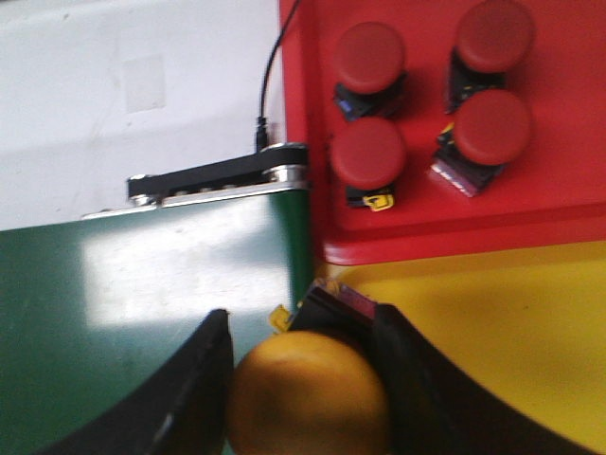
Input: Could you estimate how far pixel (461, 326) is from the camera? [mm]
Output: 289 mm
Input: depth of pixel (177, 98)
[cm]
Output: 34.3 cm
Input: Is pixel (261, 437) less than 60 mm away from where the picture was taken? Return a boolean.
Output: false
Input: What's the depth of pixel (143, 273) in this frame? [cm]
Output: 25.3 cm
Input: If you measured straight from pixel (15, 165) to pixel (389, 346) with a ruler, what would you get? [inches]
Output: 13.9 in
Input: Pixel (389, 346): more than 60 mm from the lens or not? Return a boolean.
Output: true
